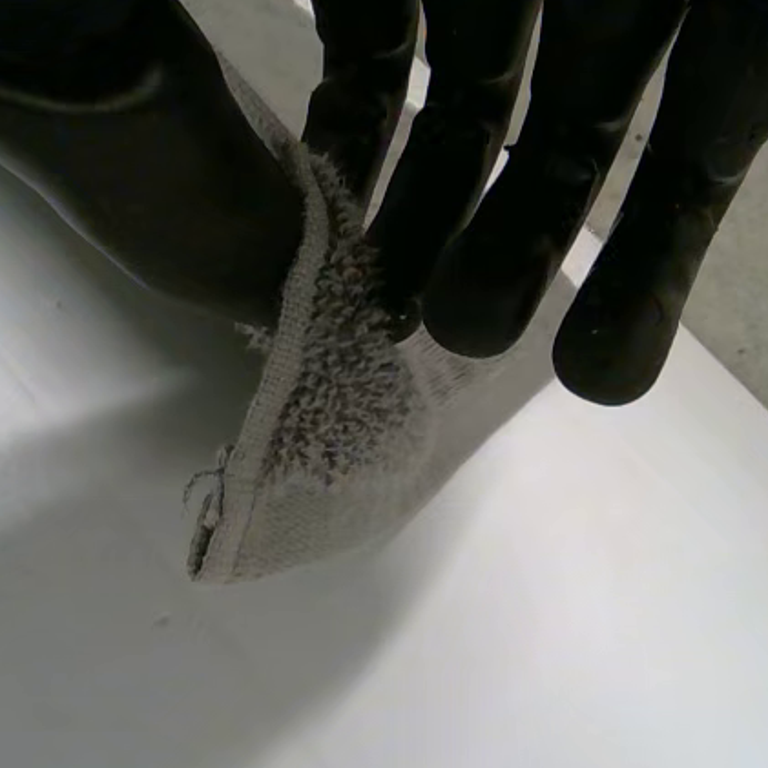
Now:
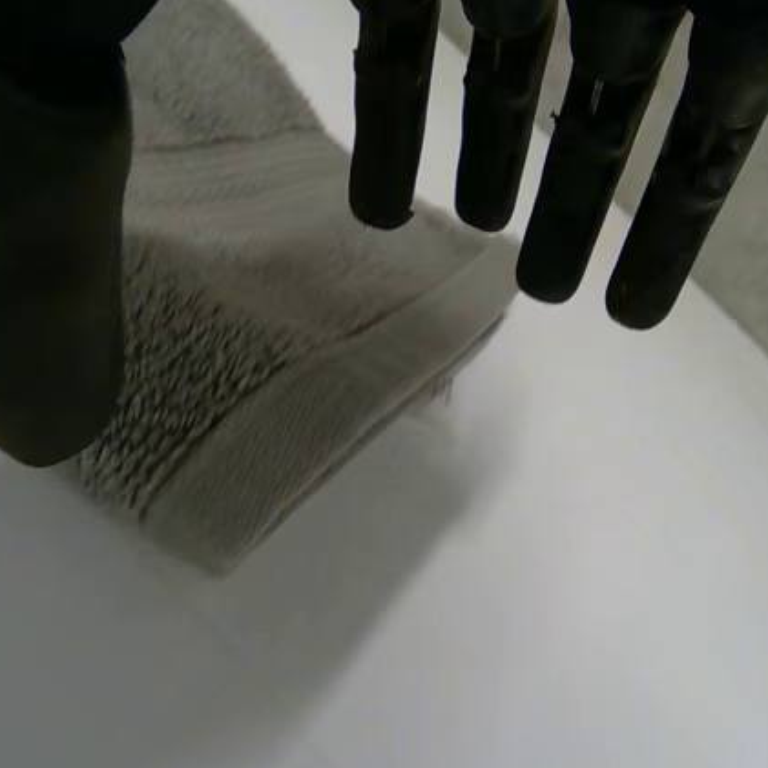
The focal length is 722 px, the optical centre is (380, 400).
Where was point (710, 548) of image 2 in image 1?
out of view
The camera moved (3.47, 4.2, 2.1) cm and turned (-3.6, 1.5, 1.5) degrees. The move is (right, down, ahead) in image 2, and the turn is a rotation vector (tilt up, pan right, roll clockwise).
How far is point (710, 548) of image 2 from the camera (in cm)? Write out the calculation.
Match in image 1: out of view, so can't triangulate
Depth by eye ≈ 27.8 cm
